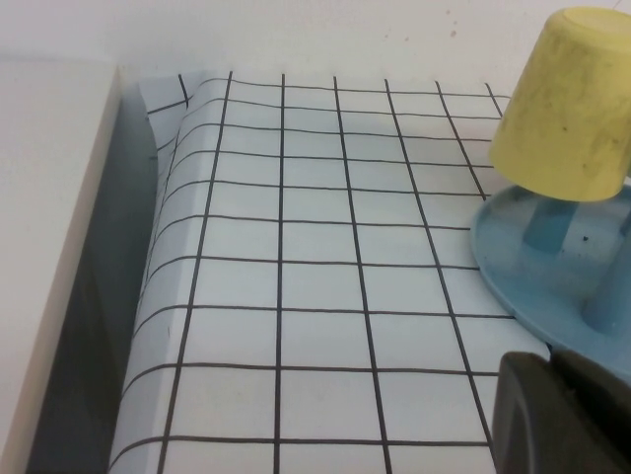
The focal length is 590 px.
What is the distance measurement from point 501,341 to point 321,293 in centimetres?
10.3

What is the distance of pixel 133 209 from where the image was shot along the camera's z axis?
63.5cm

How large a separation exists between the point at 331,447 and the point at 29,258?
219mm

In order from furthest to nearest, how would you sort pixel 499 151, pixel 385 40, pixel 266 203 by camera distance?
pixel 385 40 → pixel 266 203 → pixel 499 151

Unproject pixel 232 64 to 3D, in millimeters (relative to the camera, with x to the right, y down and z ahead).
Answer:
(-77, -173, 573)

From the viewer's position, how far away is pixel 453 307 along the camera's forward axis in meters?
0.347

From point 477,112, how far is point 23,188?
384 mm

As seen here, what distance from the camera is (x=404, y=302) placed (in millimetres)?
348

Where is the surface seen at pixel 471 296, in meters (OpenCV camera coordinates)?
(0.095, 0.031, 0.356)

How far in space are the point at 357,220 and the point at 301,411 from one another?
0.515ft

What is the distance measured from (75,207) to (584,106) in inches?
12.59

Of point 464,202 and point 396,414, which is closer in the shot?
point 396,414

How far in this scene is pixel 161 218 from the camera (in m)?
0.413

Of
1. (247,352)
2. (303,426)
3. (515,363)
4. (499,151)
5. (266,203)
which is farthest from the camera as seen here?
(266,203)

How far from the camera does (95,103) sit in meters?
0.516

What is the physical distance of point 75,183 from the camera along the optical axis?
42.7 cm

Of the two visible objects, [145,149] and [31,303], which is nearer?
[31,303]

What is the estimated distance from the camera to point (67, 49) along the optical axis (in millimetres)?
560

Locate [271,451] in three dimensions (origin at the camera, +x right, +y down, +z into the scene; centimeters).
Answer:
(-1.8, 9.3, 26.9)

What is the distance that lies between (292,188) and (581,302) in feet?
0.666

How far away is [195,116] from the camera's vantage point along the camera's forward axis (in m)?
0.512

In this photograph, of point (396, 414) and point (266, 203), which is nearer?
point (396, 414)

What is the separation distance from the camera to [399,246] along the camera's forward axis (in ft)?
1.272
